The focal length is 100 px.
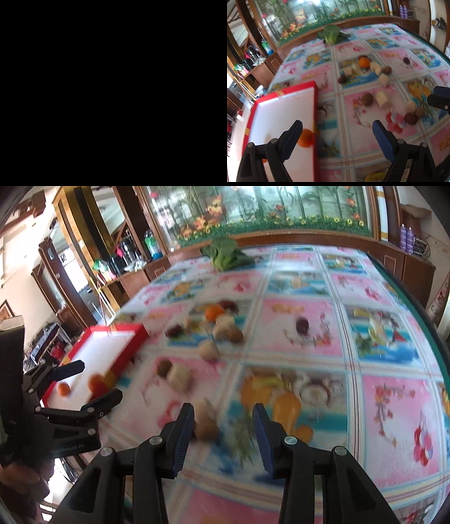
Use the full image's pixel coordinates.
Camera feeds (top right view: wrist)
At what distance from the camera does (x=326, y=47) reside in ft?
1.439

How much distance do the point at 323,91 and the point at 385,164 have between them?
210 mm

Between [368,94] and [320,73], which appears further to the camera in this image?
[320,73]

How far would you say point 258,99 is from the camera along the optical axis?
0.837 ft

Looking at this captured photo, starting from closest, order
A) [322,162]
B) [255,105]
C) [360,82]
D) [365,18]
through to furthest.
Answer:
[322,162]
[360,82]
[255,105]
[365,18]

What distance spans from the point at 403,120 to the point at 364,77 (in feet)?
0.458

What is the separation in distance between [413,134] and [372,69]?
0.605ft

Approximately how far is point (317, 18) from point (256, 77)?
1.340 m

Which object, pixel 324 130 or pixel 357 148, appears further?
pixel 324 130

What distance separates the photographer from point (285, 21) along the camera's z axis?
909 mm

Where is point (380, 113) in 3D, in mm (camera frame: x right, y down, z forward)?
(79, 42, 163)

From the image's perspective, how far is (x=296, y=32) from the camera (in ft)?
3.454

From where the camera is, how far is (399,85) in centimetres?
18.9

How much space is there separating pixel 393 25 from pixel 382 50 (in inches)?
16.64

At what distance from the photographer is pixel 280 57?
47.88 inches

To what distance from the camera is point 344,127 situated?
16.6cm

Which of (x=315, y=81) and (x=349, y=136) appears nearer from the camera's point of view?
(x=349, y=136)

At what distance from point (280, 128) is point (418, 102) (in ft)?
1.051

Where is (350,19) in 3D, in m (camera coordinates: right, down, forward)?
(0.158, -0.955, 1.012)

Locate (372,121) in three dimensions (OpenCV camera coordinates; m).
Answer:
(0.061, 0.054, 0.160)

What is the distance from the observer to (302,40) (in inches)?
43.84

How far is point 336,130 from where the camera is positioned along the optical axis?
166mm

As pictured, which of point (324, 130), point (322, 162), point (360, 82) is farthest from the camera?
point (360, 82)
